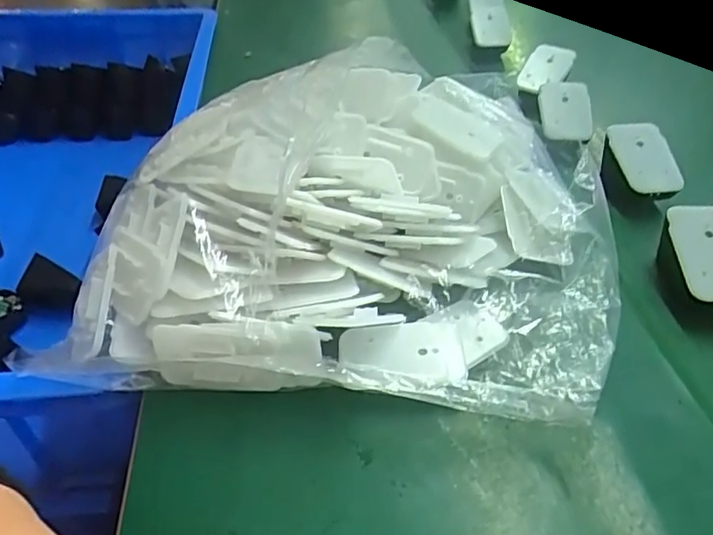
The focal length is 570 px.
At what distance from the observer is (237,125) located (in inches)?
15.07

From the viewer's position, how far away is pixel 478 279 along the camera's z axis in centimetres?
34.5

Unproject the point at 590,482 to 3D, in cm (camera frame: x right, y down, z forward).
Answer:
(11.0, 10.1, 26.7)

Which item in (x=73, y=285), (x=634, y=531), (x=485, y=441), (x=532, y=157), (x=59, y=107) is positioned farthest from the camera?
(x=59, y=107)

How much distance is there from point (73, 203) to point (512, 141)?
0.483m

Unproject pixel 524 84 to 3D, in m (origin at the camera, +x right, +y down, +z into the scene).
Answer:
(0.155, -0.169, 0.523)

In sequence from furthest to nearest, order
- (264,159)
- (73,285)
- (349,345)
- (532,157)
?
(73,285)
(532,157)
(264,159)
(349,345)

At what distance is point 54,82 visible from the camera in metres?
0.702

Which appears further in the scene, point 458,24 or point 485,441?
point 458,24

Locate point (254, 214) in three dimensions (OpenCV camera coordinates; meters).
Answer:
(-0.060, -0.031, 0.334)

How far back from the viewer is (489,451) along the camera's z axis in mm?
284

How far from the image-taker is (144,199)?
1.193ft

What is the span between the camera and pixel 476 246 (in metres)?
0.358

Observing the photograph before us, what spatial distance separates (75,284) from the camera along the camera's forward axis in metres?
0.513

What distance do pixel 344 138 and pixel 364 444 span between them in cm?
20.4

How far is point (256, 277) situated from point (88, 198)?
395mm

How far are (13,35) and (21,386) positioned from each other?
0.589 meters

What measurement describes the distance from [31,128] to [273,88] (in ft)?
1.765

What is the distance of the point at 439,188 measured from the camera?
1.276ft

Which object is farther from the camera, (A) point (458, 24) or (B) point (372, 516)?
(A) point (458, 24)

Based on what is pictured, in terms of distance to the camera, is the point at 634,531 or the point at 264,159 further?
the point at 264,159

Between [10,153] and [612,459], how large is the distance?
2.431 ft

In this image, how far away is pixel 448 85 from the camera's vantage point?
440 mm
